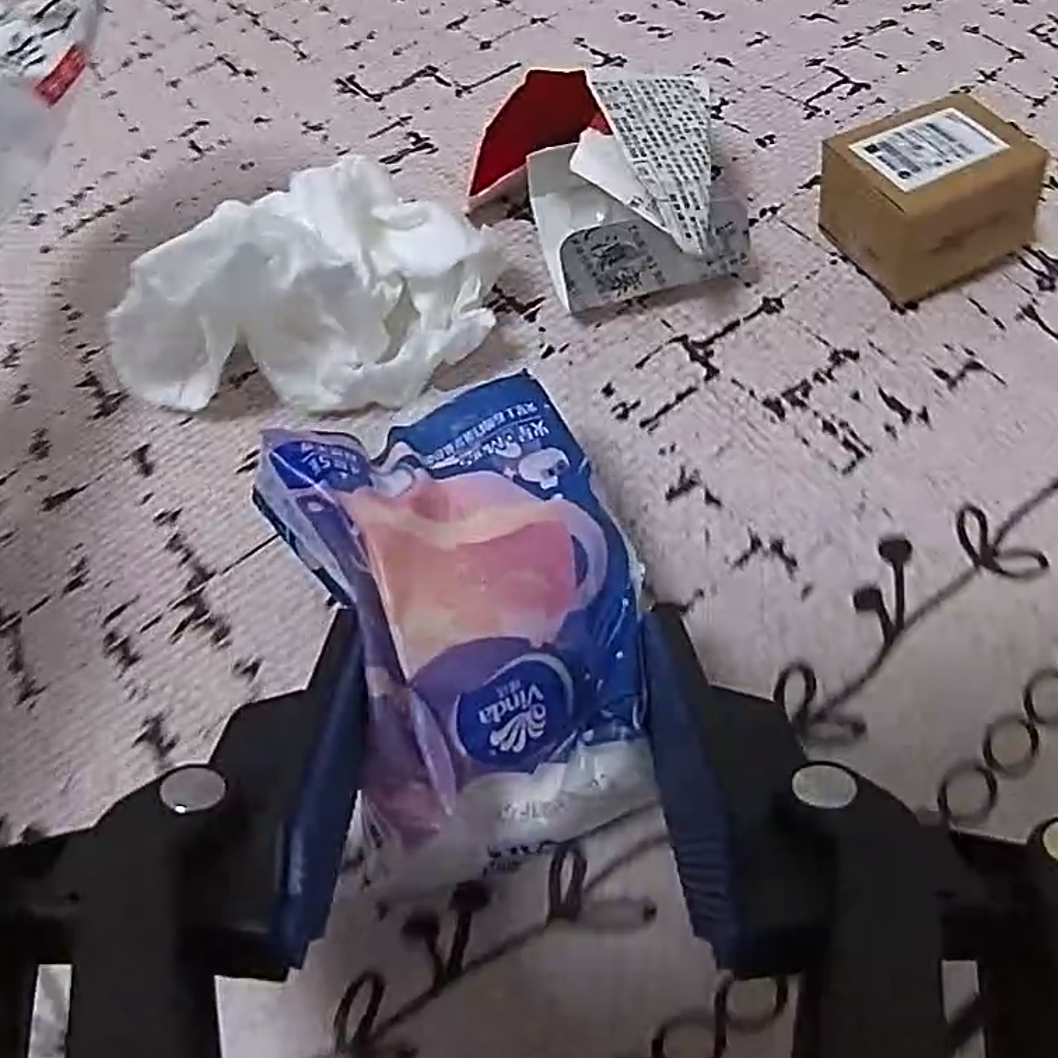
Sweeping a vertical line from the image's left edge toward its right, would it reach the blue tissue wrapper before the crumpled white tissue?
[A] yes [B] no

[B] no

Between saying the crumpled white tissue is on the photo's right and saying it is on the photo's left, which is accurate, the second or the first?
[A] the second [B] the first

[A] the second

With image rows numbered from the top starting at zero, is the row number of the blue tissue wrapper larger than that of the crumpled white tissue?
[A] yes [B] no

[A] yes

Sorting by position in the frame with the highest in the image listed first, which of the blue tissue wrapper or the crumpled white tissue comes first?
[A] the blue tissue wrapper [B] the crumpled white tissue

[B] the crumpled white tissue

